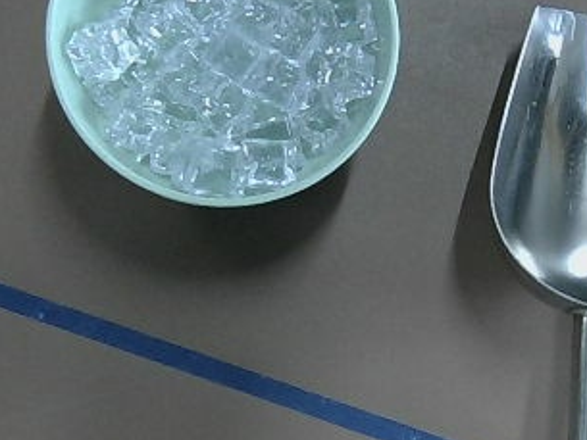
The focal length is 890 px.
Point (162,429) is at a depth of 38 cm.
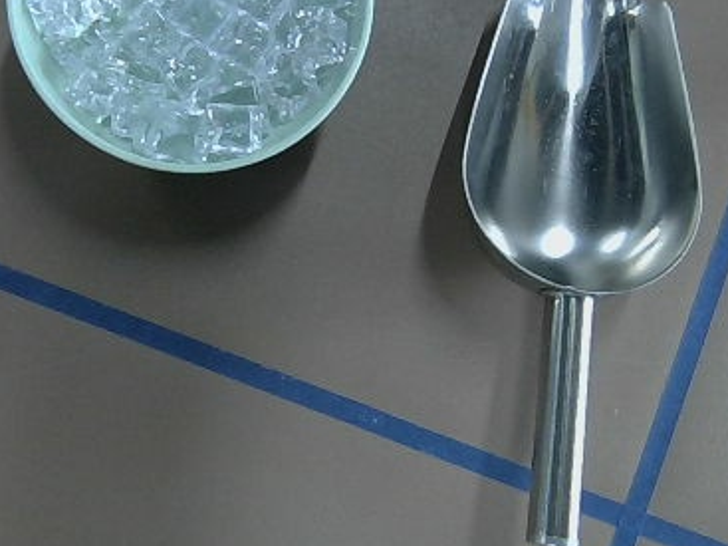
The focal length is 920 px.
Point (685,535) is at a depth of 40 cm.
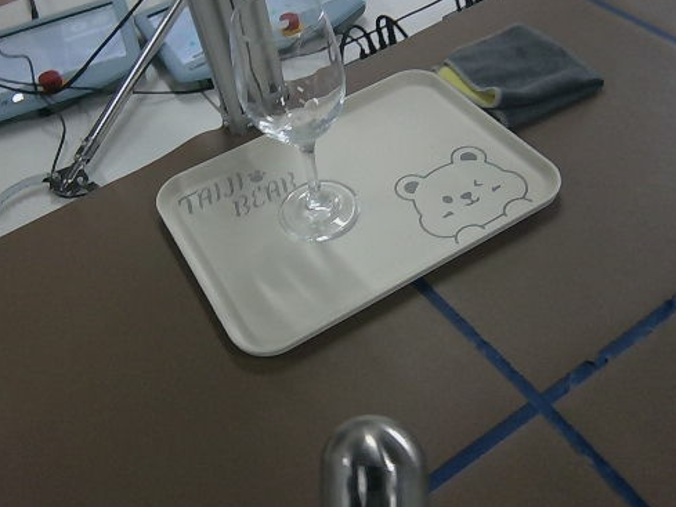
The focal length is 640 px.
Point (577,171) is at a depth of 56 cm.
